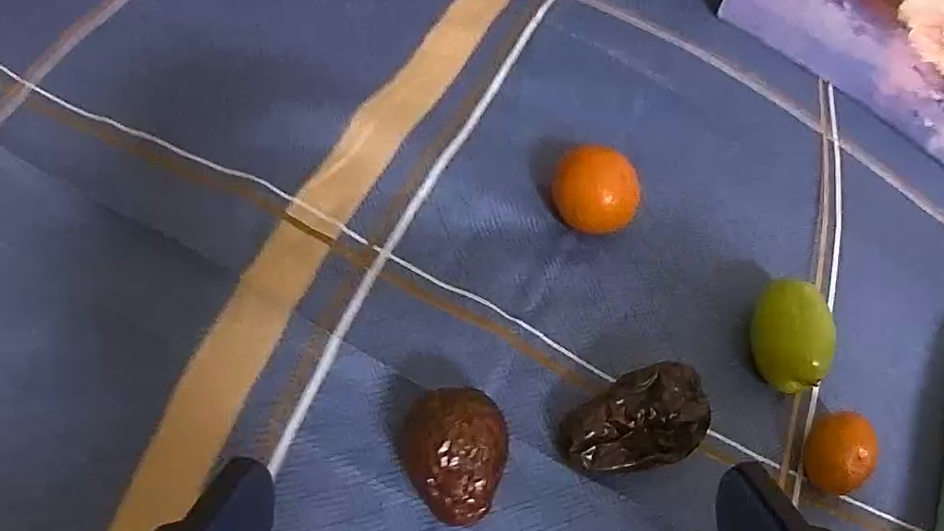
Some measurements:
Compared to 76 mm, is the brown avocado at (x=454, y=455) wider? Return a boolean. False
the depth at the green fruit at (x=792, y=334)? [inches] 8.4 in.
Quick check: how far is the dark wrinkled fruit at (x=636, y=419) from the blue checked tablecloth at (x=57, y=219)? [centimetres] 25.0 cm.
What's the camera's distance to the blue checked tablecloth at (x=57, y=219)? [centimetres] 20.0 cm.
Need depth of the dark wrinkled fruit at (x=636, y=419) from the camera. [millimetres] 192 mm.
